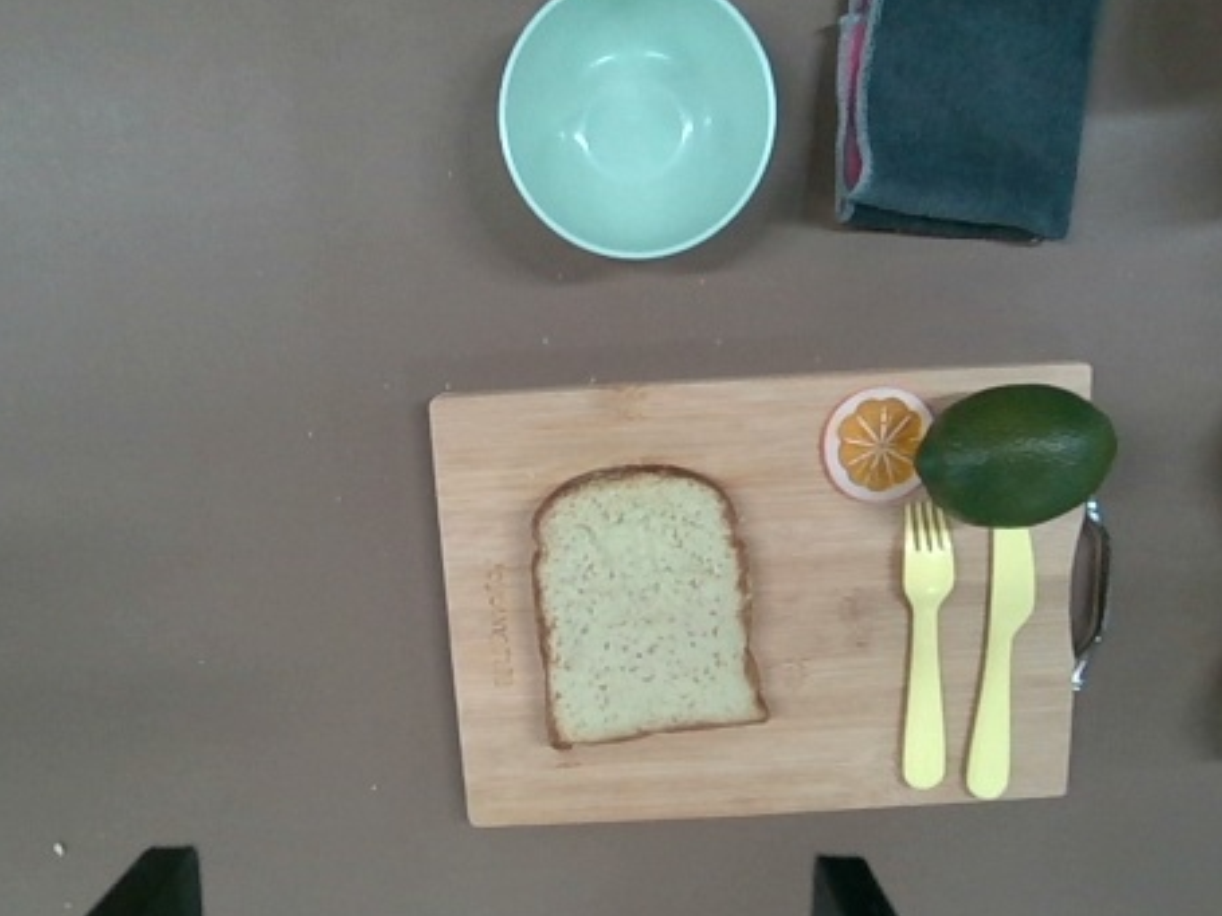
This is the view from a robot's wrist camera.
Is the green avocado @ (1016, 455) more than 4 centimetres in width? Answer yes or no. Yes.
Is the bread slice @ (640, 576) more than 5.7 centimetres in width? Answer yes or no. Yes.
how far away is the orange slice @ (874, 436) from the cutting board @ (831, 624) 10.2 centimetres.
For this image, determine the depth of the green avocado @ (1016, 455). 46.1 centimetres.
